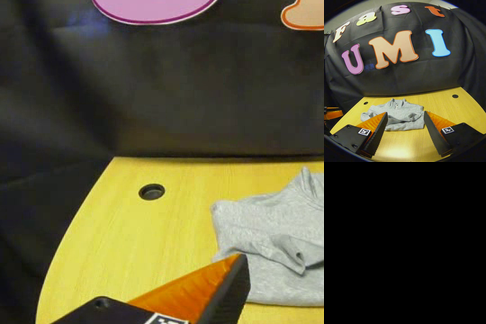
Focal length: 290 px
(1) Quick one: depth of the point at (247,92)? Report lengths in mm.
Solution: 501
(2) In this picture, how far from the camera is the point at (147,88)? Report lengths in mm.
Solution: 550
(3) I'd like the distance from the camera to the point at (144,252). Report lengths in mm.
Solution: 419
(4) Does the point at (77,142) appear closer to the camera than the point at (287,80) in this picture? (Y/N)
Solution: N.
(5) Between the point at (287,80) and the point at (77,142), what's the distance? Report lengths in mm.
Solution: 474
(6) Find the distance between the point at (258,112) and the camera. Report lengths in mm.
Solution: 521
(7) what is distance of the point at (244,118) to the camera
Report lengths in mm.
Solution: 535
